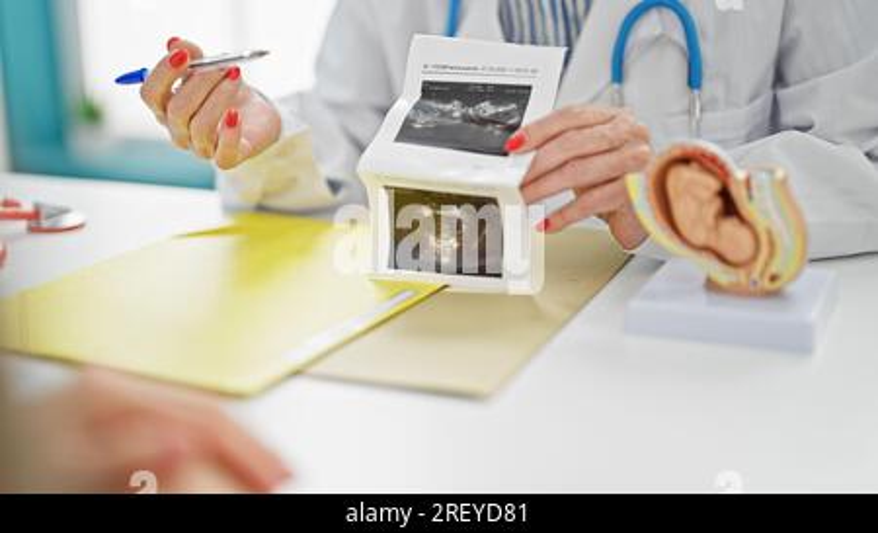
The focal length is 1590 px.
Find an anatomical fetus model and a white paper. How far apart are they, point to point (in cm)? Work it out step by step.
Anatomical fetus model: at (722, 217), depth ~ 107.7 cm
White paper: at (461, 155), depth ~ 115.1 cm
Difference in the image plane ~ 18.3 cm
Depth difference = 115.1 - 107.7 = 7.4 cm
Distance = sqrt(difference in the image plane**2 + depth difference**2) = sqrt(18.3**2 + 7.4**2) = 19.7 cm
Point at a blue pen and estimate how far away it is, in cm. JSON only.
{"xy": [196, 65], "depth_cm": 128.0}
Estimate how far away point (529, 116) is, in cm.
115.7
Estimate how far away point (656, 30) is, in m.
1.408
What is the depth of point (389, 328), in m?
1.103
